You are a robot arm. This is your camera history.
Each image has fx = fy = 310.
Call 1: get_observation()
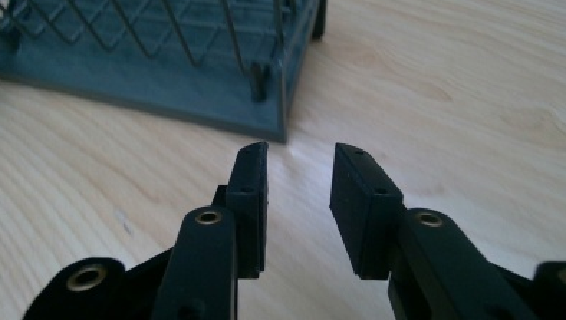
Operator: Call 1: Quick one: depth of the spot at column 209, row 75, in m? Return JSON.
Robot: {"answer_m": 0.192}
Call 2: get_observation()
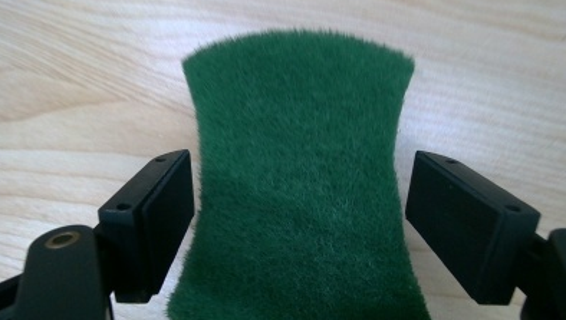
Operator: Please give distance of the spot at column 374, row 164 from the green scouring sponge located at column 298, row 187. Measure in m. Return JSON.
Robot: {"answer_m": 0.023}
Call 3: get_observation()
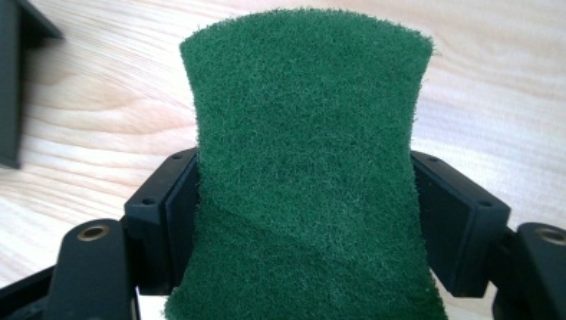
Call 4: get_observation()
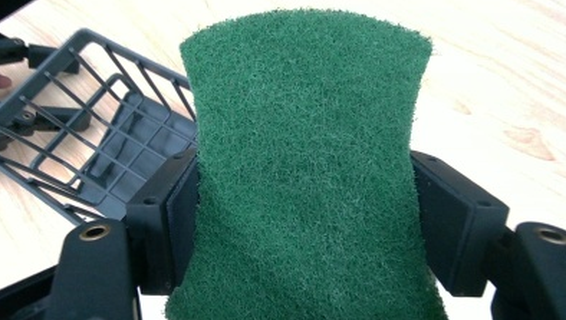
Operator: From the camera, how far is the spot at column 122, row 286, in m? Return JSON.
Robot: {"answer_m": 0.051}
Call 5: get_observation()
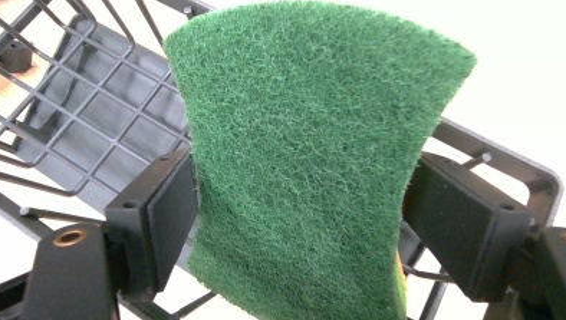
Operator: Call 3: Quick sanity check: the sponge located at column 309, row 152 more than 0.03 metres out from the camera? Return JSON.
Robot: {"answer": true}
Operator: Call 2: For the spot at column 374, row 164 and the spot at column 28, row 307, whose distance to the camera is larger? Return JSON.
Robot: {"answer": "spot at column 374, row 164"}
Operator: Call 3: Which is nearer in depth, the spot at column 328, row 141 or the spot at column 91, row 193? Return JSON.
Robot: {"answer": "spot at column 328, row 141"}
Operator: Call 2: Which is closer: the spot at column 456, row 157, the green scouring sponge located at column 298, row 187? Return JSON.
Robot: {"answer": "green scouring sponge located at column 298, row 187"}
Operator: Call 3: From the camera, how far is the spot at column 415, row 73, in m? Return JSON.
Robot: {"answer_m": 0.084}
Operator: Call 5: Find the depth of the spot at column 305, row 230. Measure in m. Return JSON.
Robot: {"answer_m": 0.077}
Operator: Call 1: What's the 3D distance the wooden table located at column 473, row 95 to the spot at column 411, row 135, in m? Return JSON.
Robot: {"answer_m": 0.049}
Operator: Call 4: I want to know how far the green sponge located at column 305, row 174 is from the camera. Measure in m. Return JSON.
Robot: {"answer_m": 0.080}
